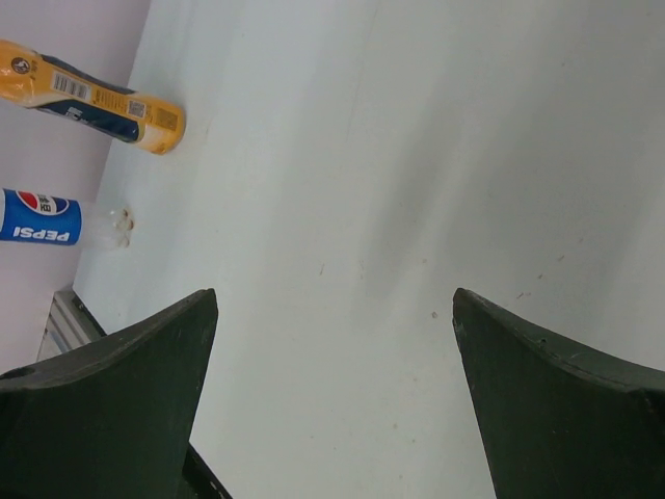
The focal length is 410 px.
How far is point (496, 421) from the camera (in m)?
0.11
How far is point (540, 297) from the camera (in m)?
0.24
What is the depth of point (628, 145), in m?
0.22
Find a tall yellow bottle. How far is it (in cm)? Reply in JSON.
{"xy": [40, 82], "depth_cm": 37.4}
